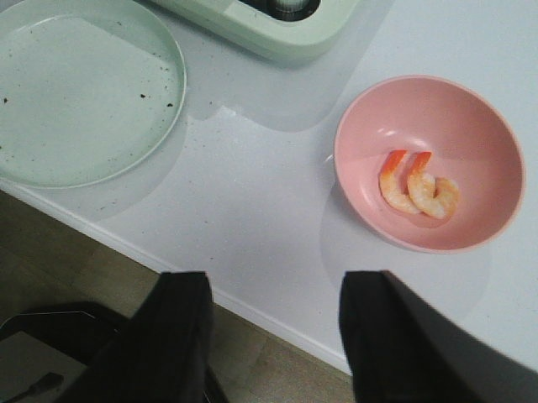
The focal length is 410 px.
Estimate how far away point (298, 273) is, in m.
0.322
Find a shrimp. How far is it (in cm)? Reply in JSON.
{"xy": [435, 195], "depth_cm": 33.2}
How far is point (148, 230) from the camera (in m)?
0.325
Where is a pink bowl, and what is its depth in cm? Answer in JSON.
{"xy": [415, 113], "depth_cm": 33.7}
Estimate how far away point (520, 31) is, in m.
0.404
